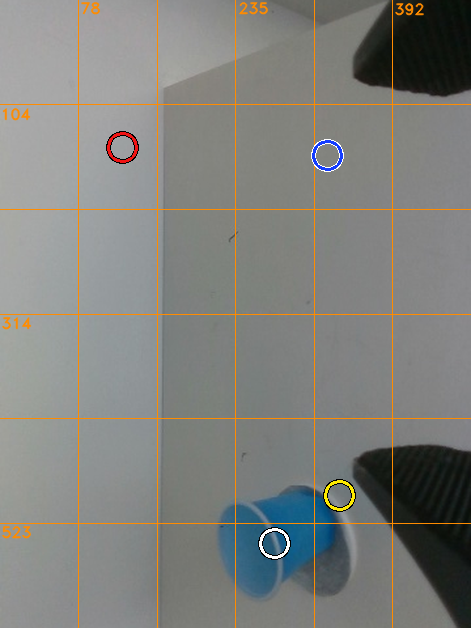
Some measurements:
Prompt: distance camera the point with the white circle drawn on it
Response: About 0.417 m

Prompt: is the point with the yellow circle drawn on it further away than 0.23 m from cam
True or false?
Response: True

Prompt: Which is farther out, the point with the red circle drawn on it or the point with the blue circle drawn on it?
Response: The point with the red circle drawn on it

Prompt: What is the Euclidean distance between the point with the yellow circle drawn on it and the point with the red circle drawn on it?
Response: About 0.402 m

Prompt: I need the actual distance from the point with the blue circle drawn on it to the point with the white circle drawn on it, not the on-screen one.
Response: About 0.301 m

